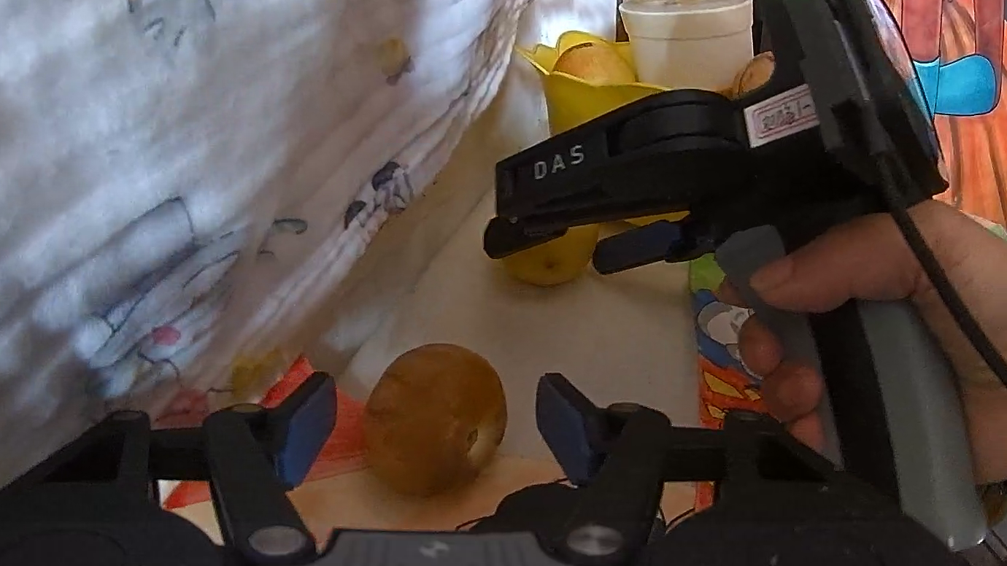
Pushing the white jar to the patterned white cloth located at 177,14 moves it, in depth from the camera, closer
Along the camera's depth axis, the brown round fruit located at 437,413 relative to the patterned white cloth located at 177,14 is farther.
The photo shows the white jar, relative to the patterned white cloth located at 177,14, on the right.
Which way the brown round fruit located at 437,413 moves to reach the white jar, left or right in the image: right.
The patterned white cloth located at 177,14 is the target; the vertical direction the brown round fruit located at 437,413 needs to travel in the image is up.
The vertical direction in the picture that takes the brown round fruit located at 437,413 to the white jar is up.
